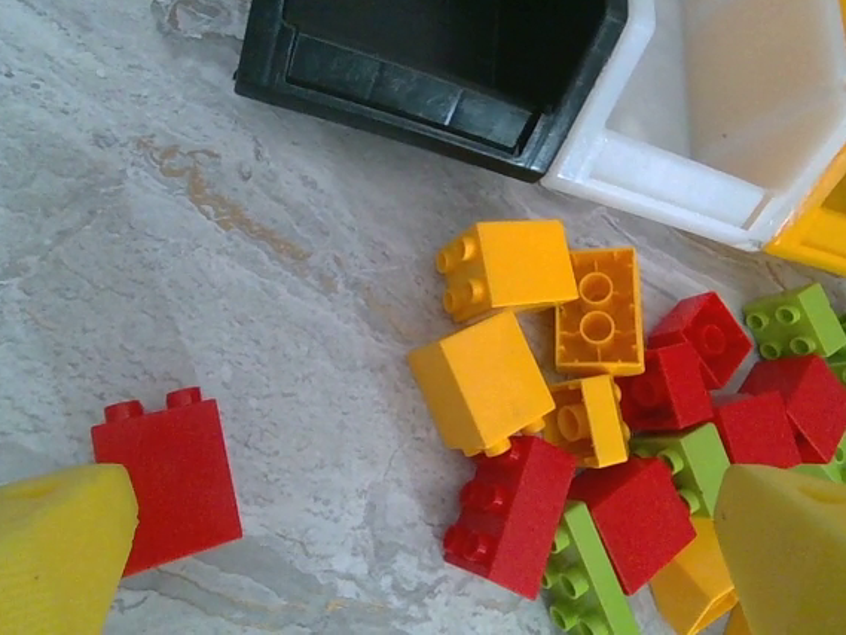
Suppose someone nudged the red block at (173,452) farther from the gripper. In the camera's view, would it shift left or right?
left
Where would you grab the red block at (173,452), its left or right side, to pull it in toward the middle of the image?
right
